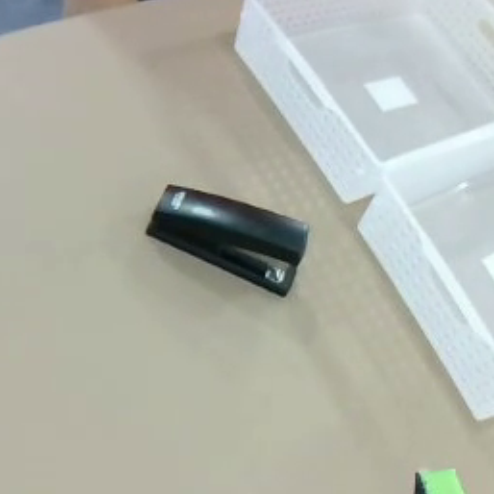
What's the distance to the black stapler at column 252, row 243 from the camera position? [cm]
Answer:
I'd say 49.6 centimeters.
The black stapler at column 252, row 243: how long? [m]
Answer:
I'd say 0.110 meters.
